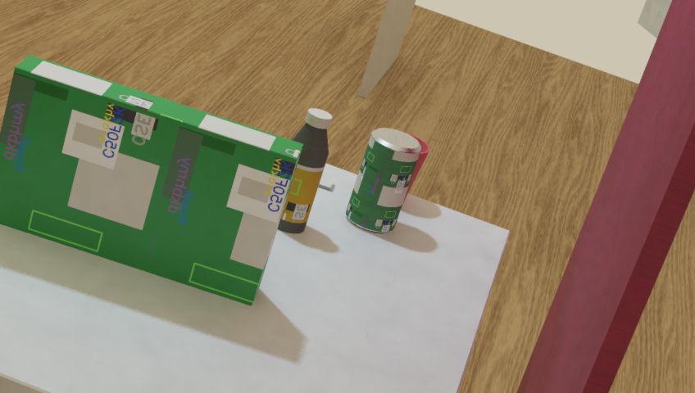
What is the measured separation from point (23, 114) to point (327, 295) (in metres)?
0.398

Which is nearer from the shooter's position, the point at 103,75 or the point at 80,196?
the point at 80,196

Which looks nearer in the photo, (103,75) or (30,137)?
(30,137)

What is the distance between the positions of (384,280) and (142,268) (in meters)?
0.313

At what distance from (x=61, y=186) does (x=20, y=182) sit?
4.5cm

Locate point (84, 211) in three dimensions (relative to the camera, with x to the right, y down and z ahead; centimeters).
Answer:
(-28.4, 1.6, 163.2)

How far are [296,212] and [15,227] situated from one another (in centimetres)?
35.5

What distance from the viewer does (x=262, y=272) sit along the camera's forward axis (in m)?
1.649

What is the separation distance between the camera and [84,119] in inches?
62.72

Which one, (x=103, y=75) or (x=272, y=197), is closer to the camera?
(x=272, y=197)

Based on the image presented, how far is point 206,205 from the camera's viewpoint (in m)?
1.612

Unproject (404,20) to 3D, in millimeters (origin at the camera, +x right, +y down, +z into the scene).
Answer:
(205, -633, 5452)

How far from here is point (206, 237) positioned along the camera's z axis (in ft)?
5.334

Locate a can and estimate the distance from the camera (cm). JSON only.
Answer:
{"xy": [383, 180], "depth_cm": 189.2}

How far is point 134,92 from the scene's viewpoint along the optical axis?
5.299ft

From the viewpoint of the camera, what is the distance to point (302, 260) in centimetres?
179.1

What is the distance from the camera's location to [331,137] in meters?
4.700

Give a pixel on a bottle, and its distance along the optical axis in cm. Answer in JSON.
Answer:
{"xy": [306, 171], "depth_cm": 181.7}

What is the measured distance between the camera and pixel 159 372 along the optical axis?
147.0 cm
